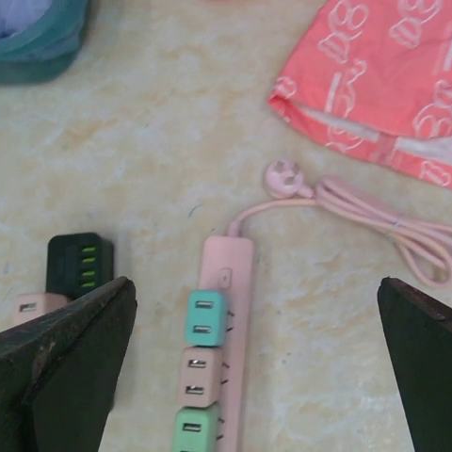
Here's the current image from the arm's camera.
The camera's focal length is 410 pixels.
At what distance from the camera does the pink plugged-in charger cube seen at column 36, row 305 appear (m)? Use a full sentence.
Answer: The pink plugged-in charger cube seen at column 36, row 305 appears at a camera distance of 0.304 meters.
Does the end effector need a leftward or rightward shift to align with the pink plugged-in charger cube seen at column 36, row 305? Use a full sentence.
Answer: With the gripper as reference, the pink plugged-in charger cube seen at column 36, row 305 sits to the left.
